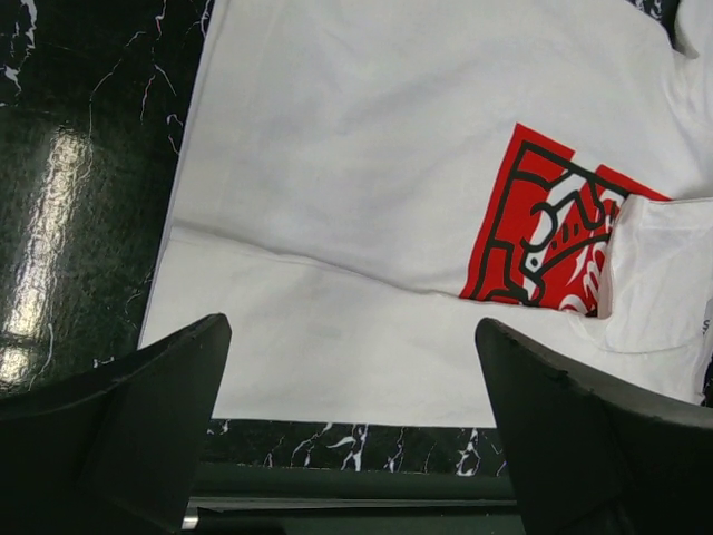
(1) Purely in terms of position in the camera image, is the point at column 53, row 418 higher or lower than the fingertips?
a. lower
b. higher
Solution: a
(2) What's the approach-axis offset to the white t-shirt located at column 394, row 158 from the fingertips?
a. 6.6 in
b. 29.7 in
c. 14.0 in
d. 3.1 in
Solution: a
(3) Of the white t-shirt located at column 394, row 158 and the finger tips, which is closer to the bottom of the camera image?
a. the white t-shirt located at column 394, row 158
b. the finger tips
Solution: b
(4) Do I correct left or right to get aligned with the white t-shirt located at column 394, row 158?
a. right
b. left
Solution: a
